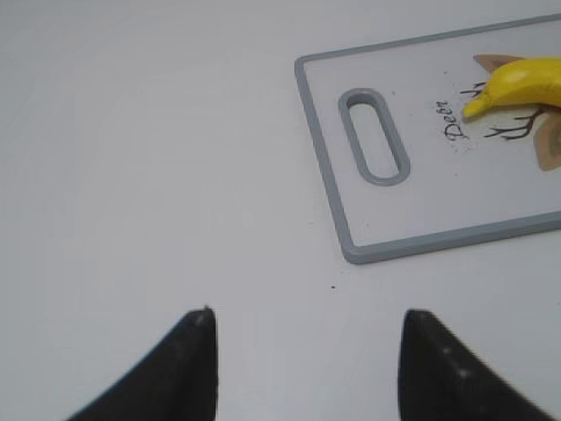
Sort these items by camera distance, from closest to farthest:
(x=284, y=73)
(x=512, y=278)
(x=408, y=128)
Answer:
(x=512, y=278), (x=408, y=128), (x=284, y=73)

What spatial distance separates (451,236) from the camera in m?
0.386

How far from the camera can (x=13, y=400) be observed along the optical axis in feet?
1.157

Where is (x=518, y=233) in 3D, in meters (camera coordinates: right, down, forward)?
(0.164, 0.016, 0.389)

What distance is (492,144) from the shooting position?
433 millimetres

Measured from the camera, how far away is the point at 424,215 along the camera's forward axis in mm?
400

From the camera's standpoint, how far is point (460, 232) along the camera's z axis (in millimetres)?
388

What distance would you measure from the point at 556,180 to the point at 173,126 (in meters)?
0.305

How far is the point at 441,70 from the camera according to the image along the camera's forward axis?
49.1 centimetres

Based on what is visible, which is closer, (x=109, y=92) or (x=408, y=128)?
(x=408, y=128)

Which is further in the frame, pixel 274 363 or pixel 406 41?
pixel 406 41

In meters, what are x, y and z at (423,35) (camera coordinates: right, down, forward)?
(0.135, -0.165, 0.531)

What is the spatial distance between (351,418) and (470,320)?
97 millimetres

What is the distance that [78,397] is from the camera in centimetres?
35.0

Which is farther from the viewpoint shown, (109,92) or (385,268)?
(109,92)

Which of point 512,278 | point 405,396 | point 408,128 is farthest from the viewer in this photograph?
point 408,128

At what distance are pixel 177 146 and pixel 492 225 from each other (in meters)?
0.253

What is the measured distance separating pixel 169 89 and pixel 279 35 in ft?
0.400

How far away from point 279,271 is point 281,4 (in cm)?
32.0

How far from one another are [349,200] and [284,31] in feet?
0.727

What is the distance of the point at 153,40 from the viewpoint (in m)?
0.565

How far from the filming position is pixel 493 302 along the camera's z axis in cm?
36.1

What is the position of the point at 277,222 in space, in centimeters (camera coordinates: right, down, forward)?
(-0.2, 0.8, 41.5)
